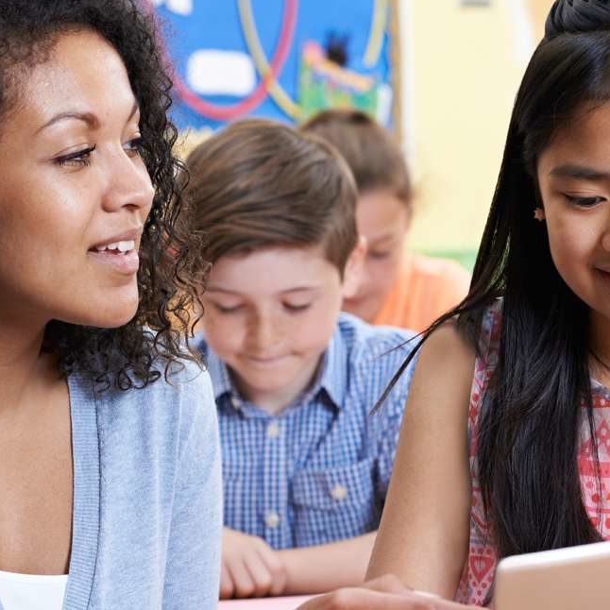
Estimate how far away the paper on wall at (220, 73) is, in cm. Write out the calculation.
Edge pixels: (183, 71), (257, 75)
Actual span ≈ 17.7 cm
Span in the image = √((257 - 183)² + (75 - 71)²) = 74 px
Focal length ≈ 1450 px
Depth = focal length × actual span / span in the image = 1450 × 17.7 / 74 = 346.8 cm
